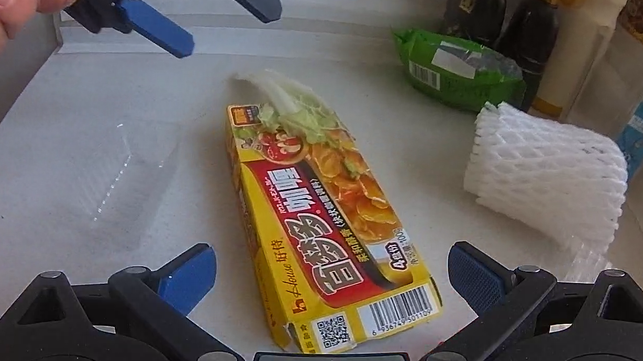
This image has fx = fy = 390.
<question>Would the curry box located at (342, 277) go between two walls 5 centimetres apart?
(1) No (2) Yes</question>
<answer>(1) No</answer>
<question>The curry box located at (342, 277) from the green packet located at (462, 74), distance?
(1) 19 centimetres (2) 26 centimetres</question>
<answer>(1) 19 centimetres</answer>
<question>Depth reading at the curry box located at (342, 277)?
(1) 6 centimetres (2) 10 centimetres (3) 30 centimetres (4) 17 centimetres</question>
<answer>(4) 17 centimetres</answer>
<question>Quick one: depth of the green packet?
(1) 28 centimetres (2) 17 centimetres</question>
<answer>(1) 28 centimetres</answer>
